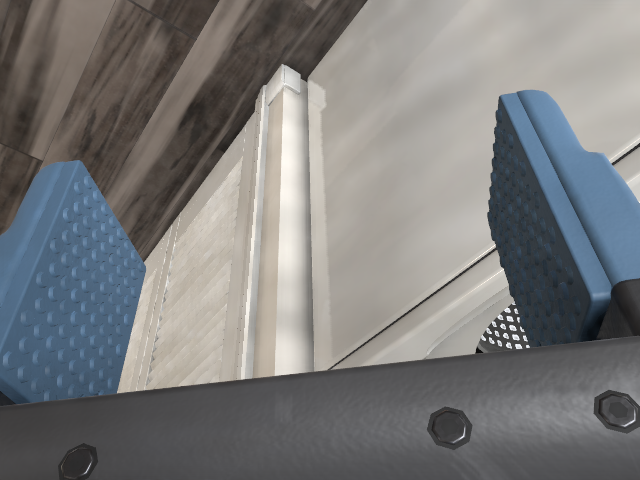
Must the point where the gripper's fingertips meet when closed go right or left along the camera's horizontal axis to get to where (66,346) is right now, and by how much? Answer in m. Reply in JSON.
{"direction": "left", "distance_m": 0.044}

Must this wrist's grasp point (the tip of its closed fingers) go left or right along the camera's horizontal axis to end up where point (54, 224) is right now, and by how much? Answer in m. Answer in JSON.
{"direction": "left", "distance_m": 0.047}

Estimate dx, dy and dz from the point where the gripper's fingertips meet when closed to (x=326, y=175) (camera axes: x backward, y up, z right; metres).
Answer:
(-0.964, 0.116, 0.018)

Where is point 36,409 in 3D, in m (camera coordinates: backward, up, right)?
(-0.071, -0.022, -0.036)

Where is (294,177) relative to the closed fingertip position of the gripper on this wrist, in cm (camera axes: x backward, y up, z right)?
(-104.0, 12.1, -4.9)

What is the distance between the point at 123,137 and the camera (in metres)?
1.579

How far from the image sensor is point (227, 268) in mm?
1218

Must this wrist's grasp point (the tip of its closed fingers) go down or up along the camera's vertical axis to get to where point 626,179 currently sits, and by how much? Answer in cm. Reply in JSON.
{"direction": "up", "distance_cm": 4.6}

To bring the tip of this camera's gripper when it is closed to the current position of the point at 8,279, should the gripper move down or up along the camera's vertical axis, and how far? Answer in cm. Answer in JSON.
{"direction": "down", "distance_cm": 1.8}

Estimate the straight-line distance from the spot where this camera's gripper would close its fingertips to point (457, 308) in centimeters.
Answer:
55.8

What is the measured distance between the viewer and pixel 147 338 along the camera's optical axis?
151.5 cm

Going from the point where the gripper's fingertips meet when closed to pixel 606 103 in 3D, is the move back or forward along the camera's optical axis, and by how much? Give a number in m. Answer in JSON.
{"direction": "forward", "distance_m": 0.451}

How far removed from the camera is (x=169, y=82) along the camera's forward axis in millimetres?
1455

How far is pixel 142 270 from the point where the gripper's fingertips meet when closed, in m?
0.047

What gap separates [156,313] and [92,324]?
1488 mm

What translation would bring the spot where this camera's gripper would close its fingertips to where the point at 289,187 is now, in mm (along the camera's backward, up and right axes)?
(-1008, 96, -58)

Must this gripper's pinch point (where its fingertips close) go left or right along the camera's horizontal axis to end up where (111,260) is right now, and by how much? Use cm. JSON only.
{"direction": "left", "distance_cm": 4.3}

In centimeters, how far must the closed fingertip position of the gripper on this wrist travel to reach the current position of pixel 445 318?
57.0

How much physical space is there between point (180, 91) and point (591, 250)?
1506 mm

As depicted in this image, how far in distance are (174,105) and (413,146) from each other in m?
0.866
